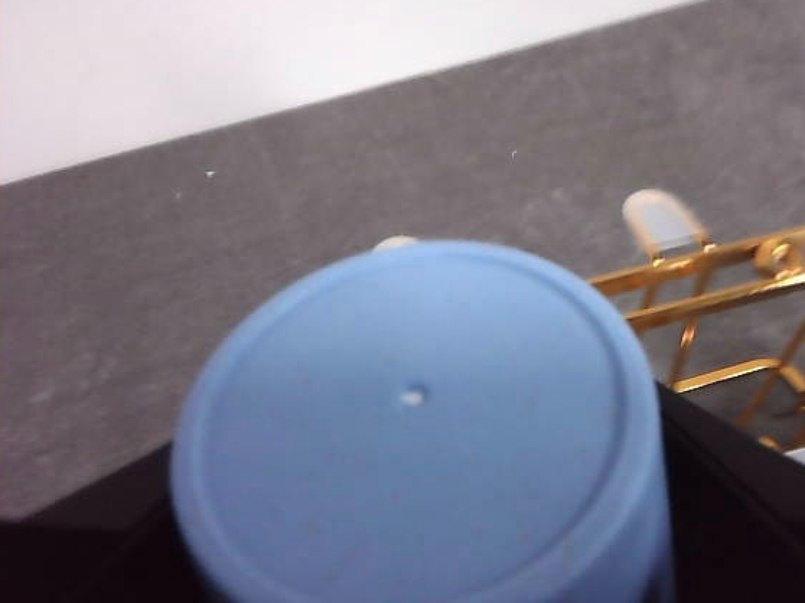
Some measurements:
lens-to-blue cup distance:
3.2 in
